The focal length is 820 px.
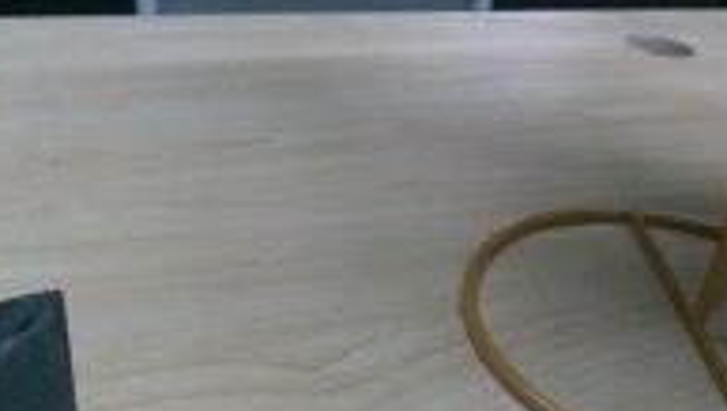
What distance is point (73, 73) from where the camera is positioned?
437mm

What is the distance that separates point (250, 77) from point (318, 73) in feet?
0.127

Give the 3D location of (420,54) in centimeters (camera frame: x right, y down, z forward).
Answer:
(3.5, -9.2, 51.9)

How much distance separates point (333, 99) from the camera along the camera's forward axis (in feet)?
1.430

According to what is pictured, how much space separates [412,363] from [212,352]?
0.197 feet

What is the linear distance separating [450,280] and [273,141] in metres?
0.132

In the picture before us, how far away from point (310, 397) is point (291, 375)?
0.45 inches

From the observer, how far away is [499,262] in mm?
305

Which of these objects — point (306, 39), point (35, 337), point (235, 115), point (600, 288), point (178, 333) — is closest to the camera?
point (35, 337)

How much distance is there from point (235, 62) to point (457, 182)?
17.3 cm

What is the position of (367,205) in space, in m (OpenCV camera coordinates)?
(0.002, 0.001, 0.334)

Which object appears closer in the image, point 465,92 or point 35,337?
point 35,337

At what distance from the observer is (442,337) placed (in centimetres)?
25.8

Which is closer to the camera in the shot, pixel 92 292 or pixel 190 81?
pixel 92 292

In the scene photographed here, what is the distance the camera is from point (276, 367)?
23.9 cm

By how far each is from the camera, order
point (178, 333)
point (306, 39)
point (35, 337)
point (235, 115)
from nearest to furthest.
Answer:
1. point (35, 337)
2. point (178, 333)
3. point (235, 115)
4. point (306, 39)

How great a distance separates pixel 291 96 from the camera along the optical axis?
434 mm

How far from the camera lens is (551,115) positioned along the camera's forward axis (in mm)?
447

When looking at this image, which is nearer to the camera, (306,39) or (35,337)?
(35,337)

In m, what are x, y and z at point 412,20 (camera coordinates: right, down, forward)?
(0.035, -0.127, 0.586)

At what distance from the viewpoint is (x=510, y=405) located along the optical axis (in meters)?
0.232

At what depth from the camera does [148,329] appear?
0.821ft
